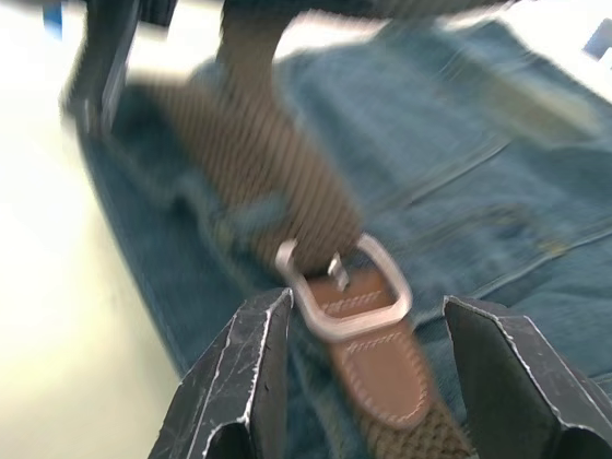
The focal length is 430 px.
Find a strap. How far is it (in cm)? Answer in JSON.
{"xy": [248, 146], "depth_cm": 16.4}
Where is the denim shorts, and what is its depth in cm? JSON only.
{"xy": [544, 207], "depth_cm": 25.8}
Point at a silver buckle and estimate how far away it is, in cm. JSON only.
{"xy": [333, 329], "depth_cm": 14.6}
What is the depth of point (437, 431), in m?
0.137
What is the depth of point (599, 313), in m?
0.209
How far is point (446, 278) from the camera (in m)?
0.198
